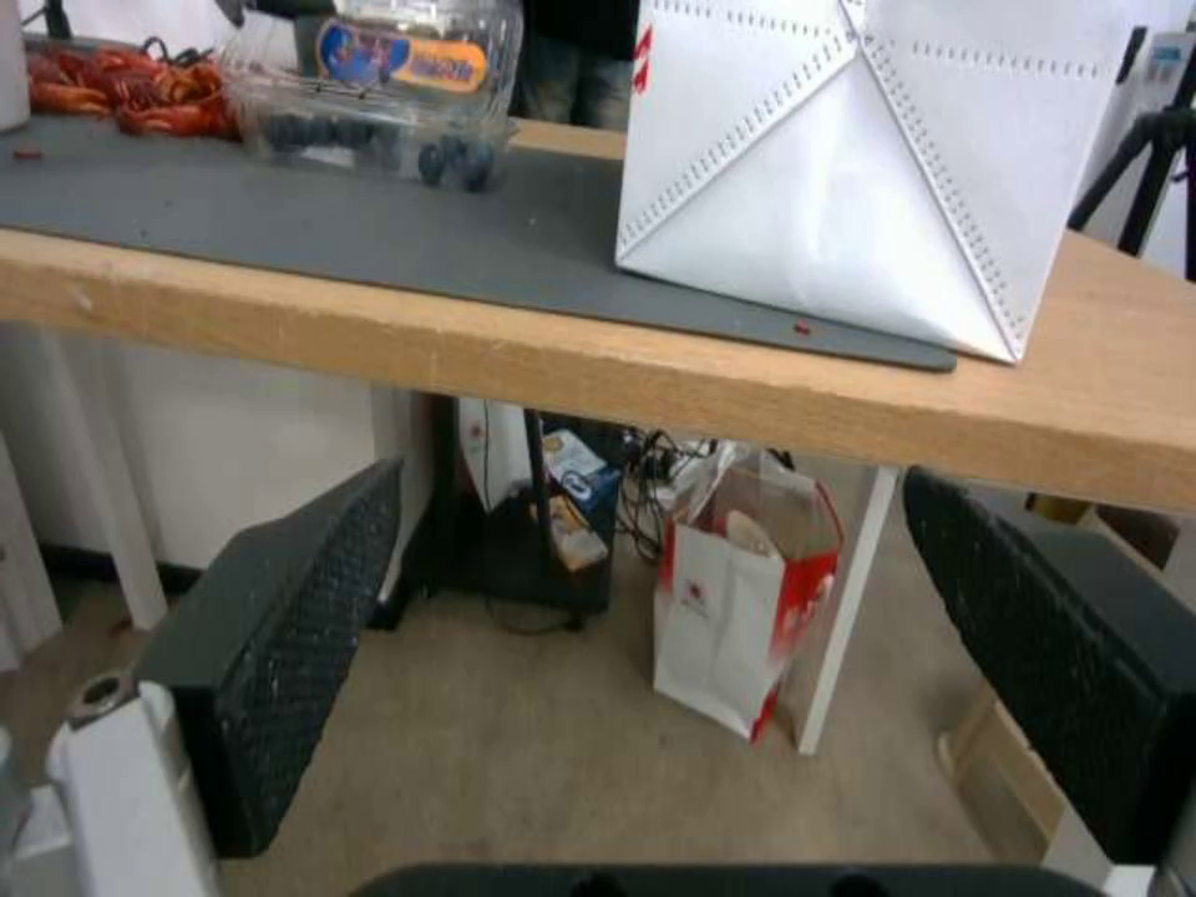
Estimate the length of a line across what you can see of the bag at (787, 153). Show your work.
Real span: about 19.9 cm
Opposite edges: (628, 138), (1079, 182)
Apparent span = sqrt((1079 - 628)^2 + (182 - 138)^2) = 453 px
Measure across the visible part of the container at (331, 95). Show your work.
Real span: about 20.5 cm
Opposite edges: (228, 95), (510, 95)
Apparent span = 510 - 228 = 282 px
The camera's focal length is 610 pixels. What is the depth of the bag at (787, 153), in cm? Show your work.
Depth = focal length * real span / apparent span = 610 * 19.9 / 453 = 26.8 cm
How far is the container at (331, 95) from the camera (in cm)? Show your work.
Depth = focal length * real span / apparent span = 610 * 20.5 / 282 = 44.3 cm
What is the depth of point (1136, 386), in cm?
29.3
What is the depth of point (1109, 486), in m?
0.257
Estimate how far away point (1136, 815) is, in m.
0.071
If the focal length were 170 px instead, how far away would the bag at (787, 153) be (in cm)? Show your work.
Depth = focal length * real span / apparent span = 170 * 19.9 / 453 = 7.5 cm
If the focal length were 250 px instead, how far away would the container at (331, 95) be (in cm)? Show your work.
Depth = focal length * real span / apparent span = 250 * 20.5 / 282 = 18.2 cm
